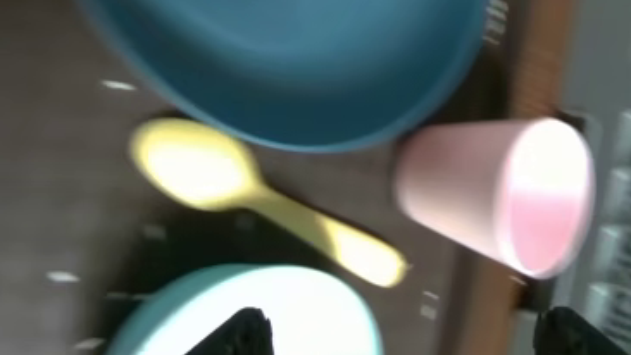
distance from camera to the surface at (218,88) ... 9.1in.
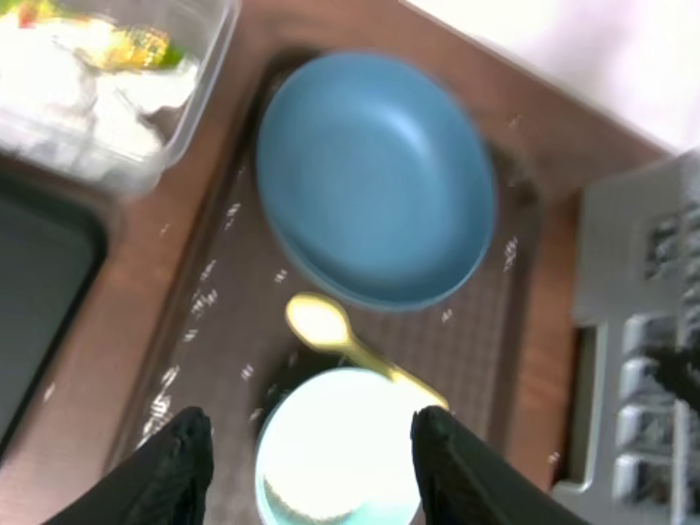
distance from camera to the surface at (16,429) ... 10.3in.
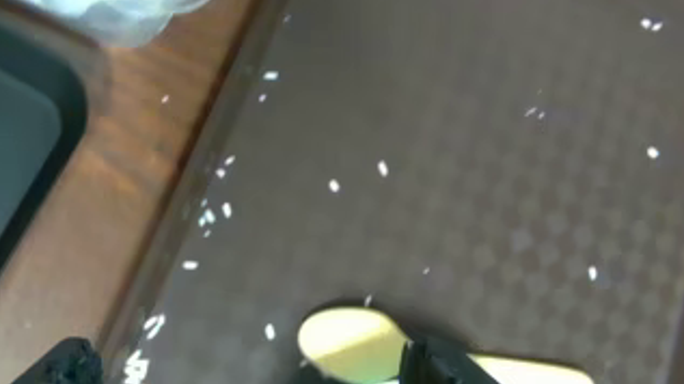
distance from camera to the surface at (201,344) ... 12.3in.
